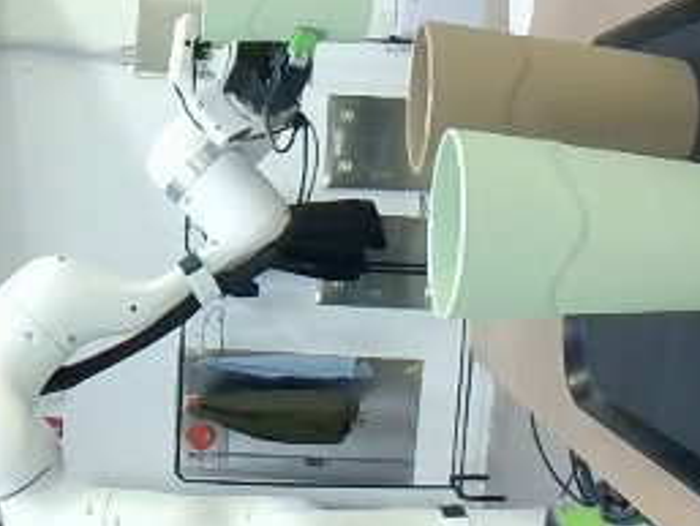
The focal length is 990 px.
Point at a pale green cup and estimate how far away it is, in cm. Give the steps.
Pixel: (543, 230)
Opposite edges: (599, 310), (615, 153)
Apparent span = √((615 − 599)² + (310 − 153)²) = 158 px
Physical span ≈ 7.0 cm
Depth = focal length × physical span / apparent span = 990 × 7.0 / 158 = 43.9 cm
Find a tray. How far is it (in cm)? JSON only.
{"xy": [695, 388], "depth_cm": 49.9}
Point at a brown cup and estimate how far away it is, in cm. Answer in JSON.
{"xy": [478, 80], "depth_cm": 50.1}
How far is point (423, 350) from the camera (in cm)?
419.9
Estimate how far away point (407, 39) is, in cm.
430.5
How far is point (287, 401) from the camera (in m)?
3.961
